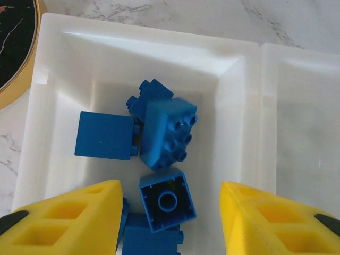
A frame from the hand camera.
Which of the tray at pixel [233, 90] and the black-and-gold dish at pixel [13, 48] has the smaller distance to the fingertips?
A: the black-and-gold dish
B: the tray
B
